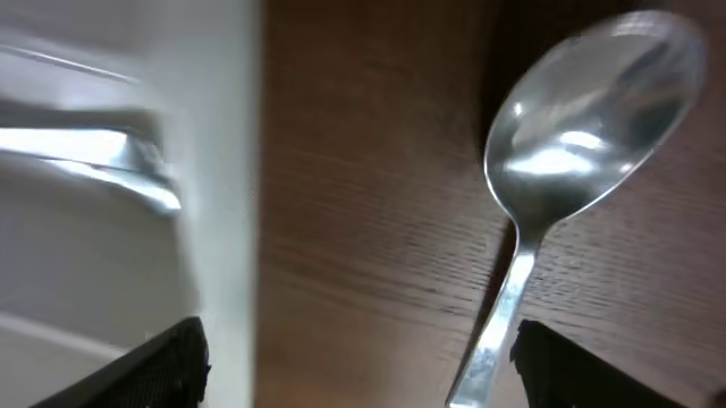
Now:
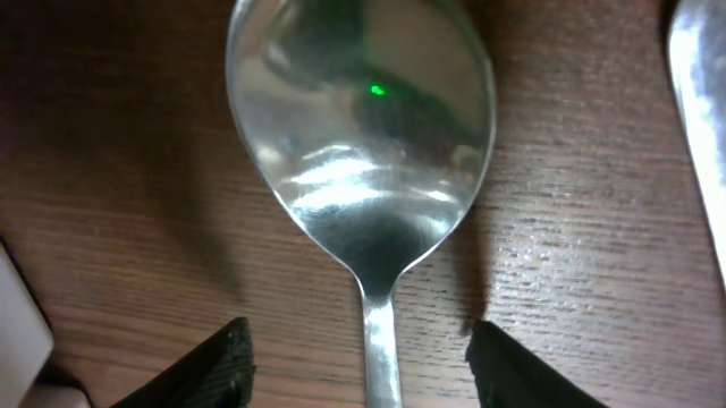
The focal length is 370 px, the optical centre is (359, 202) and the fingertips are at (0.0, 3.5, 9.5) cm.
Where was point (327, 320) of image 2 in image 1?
[468, 260]
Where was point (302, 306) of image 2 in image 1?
[453, 247]
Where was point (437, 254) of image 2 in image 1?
[582, 213]
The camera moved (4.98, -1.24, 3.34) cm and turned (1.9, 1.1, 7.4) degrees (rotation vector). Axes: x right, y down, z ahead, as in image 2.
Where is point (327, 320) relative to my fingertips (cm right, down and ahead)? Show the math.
Match in image 1: (468, 260)
Lens distortion: small
Without the rotation = (468, 260) rotated by (-1.9, -1.1, -7.4) degrees = (468, 258)
Disparity in x = 468 - 327 = 141 px
Pixels from centre = 468 - 359 = 109 px
Depth = (focal length · move right - pixels from centre · move ahead) / disparity = (370 · 4.98 - 109 · 3.34) / 141 = (1842.6 - 364.06) / 141 = 1478.54 / 141 = 10.5 cm
Right of the camera = (x - centre x) · depth / focal length = (327 - 359) · 10.5 / 370 = -0.9 cm
Down from the camera = (y - centre y) · depth / focal length = (320 - 202) · 10.5 / 370 = 3.3 cm
Offset = (right, down, depth) - fingertips = (-0.9, 3.3, 10.5) - (0.0, 3.5, 9.5) = (-0.9, -0.2, 1.0) cm
Between the fingers? maybe
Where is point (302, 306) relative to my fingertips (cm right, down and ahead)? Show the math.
Match in image 1: (453, 247)
Lens distortion: small
Without the rotation = (453, 247) rotated by (-1.9, -1.1, -7.4) degrees = (452, 247)
Disparity in x = 452 - 302 = 150 px
Pixels from centre = 452 - 359 = 93 px
Depth = (focal length · move right - pixels from centre · move ahead) / disparity = (370 · 4.98 - 93 · 3.34) / 150 = (1842.6 - 310.62) / 150 = 1531.98 / 150 = 10.2 cm
Right of the camera = (x - centre x) · depth / focal length = (302 - 359) · 10.2 / 370 = -1.6 cm
Down from the camera = (y - centre y) · depth / focal length = (306 - 202) · 10.2 / 370 = 2.9 cm
Offset = (right, down, depth) - fingertips = (-1.6, 2.9, 10.2) - (0.0, 3.5, 9.5) = (-1.6, -0.6, 0.7) cm
Between the fingers? maybe
